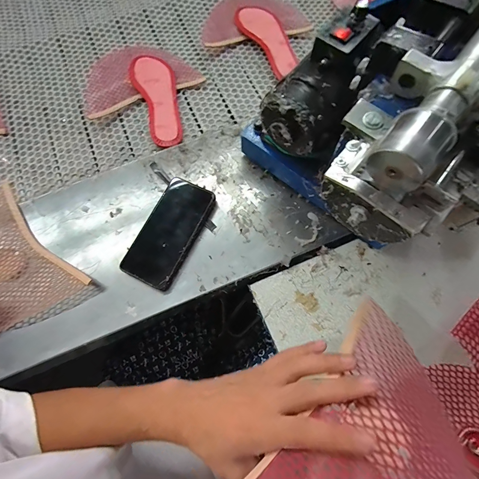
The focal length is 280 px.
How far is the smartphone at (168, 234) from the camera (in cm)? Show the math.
Edge pixels: (197, 185), (142, 282)
True span across the line of sight ≈ 16.8 cm
Span in pixels = √((197 − 142)² + (282 − 185)²) = 112 px
Depth = focal length × true span ÷ span in pixels = 280 × 16.8 ÷ 112 = 42.0 cm
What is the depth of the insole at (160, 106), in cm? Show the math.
Edge pixels: (143, 54), (176, 144)
True span across the line of sight ≈ 18.6 cm
Span in pixels = √((176 − 143)² + (144 − 54)²) = 96 px
Depth = focal length × true span ÷ span in pixels = 280 × 18.6 ÷ 96 = 54.2 cm
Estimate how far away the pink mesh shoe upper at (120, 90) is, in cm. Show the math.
Edge pixels: (85, 113), (201, 73)
True span across the line of sight ≈ 25.0 cm
Span in pixels = √((201 − 85)² + (113 − 73)²) = 123 px
Depth = focal length × true span ÷ span in pixels = 280 × 25.0 ÷ 123 = 56.9 cm
